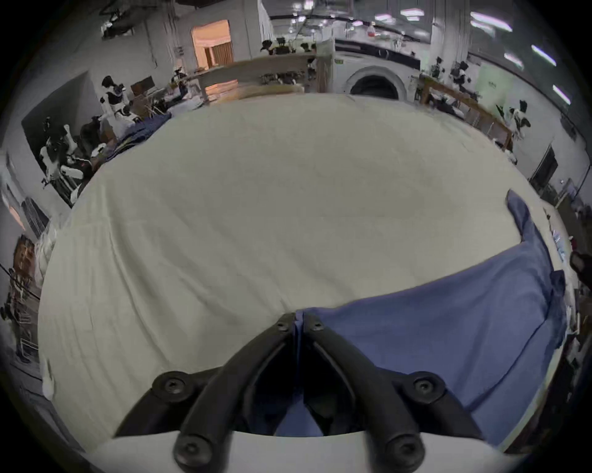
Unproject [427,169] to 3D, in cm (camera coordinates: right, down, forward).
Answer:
(22.0, -11.3, 22.7)

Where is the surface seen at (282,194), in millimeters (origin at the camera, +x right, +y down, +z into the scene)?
(-15, -48, 194)

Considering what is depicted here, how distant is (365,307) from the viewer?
139 mm

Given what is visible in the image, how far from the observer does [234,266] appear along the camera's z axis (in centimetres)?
14.7

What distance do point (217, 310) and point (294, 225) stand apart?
10.4 cm

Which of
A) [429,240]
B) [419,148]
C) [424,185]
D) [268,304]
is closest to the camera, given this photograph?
[268,304]

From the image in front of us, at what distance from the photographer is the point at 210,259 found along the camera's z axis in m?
0.15

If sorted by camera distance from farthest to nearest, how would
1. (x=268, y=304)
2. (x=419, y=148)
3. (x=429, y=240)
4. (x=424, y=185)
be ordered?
1. (x=419, y=148)
2. (x=424, y=185)
3. (x=429, y=240)
4. (x=268, y=304)

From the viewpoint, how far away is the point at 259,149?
0.25 metres

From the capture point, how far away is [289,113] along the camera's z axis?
355mm

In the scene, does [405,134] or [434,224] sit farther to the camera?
[405,134]

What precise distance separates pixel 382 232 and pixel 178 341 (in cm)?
21.3

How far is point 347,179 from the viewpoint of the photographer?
0.21m

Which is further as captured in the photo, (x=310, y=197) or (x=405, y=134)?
(x=405, y=134)

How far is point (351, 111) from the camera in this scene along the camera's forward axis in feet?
1.21

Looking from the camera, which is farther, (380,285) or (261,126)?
(261,126)

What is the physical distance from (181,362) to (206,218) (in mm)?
146

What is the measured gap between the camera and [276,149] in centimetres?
25.0

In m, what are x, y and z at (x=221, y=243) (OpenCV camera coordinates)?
(-0.072, 0.006, 0.159)

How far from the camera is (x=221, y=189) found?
7.96 inches

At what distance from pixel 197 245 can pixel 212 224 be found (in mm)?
28

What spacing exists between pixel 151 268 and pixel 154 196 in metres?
0.13

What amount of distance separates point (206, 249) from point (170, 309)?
2.65 inches
